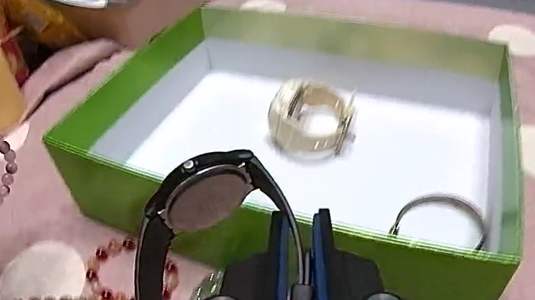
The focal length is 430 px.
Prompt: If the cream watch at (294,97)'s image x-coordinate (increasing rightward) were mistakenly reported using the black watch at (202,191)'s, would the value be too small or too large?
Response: too small

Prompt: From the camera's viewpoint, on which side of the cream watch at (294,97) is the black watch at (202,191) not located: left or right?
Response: right

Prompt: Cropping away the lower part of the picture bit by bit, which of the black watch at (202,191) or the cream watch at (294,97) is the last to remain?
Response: the cream watch

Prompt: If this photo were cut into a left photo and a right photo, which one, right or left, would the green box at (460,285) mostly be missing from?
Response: left

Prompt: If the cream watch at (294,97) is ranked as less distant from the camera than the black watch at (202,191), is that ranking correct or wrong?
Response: wrong

